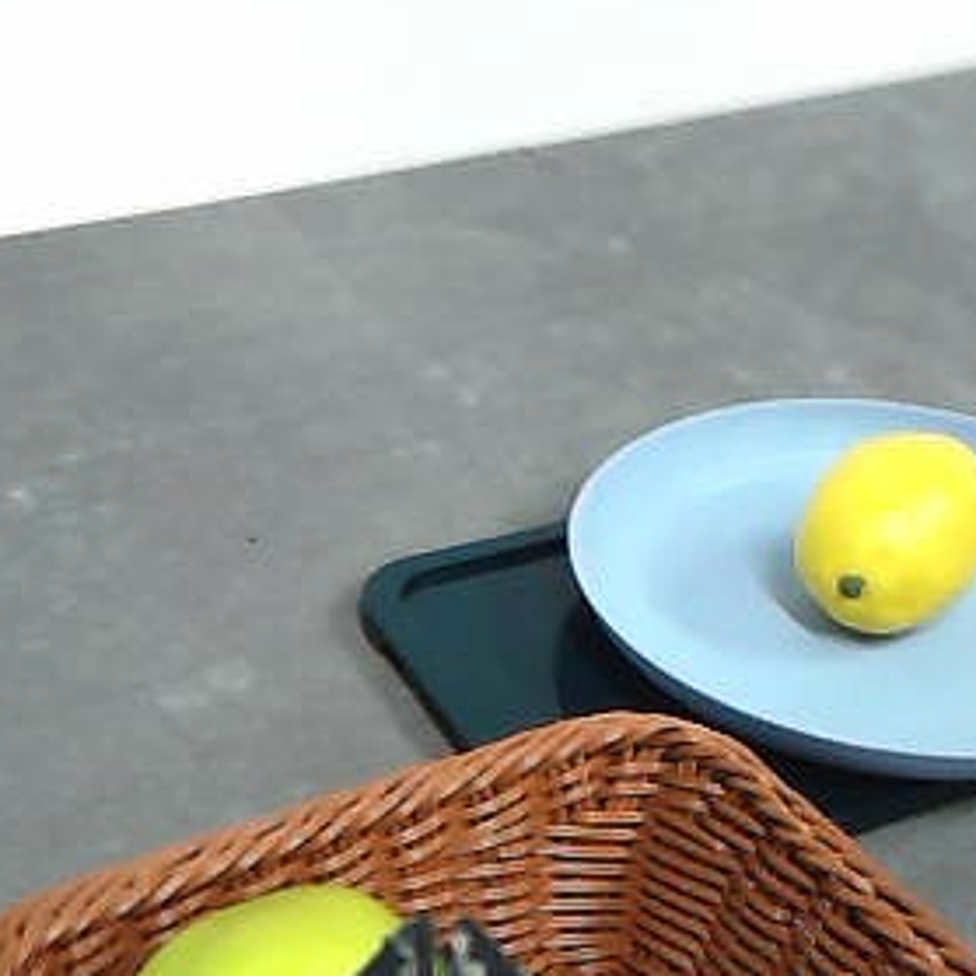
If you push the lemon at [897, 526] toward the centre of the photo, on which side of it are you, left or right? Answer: Right
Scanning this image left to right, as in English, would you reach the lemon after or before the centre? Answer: After
